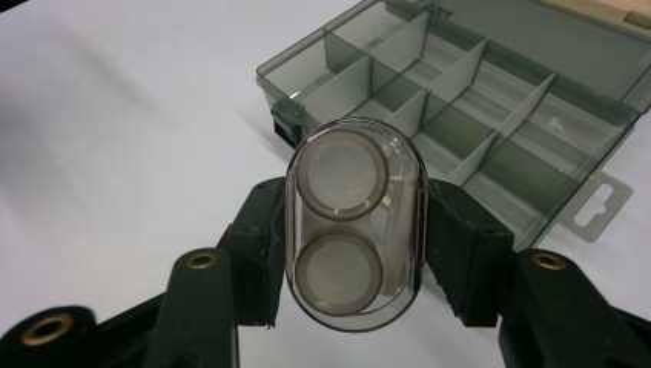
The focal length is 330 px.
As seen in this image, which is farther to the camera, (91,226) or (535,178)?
(91,226)

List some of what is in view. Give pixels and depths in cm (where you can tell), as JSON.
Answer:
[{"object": "box", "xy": [475, 98], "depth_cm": 25.0}, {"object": "small clear oval case", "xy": [353, 223]}]

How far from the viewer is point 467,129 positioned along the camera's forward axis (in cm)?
20.4

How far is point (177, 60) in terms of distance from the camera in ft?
1.01

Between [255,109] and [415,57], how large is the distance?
0.446ft

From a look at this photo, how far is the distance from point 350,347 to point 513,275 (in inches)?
5.07

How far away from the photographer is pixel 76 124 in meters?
0.27

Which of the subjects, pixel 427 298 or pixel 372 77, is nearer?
pixel 427 298

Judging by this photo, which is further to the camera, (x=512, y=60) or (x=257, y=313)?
(x=512, y=60)

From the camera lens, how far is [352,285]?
0.262ft

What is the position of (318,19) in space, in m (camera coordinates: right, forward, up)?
(-0.006, 0.323, 0.160)

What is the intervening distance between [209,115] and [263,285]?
226 millimetres

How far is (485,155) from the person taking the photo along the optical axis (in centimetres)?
20.0

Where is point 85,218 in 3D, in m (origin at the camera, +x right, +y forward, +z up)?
(-0.165, 0.228, -0.024)

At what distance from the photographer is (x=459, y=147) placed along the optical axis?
8.66 inches

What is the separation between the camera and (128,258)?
0.690 feet

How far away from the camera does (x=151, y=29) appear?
33.5 centimetres

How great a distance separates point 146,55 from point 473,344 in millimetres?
350
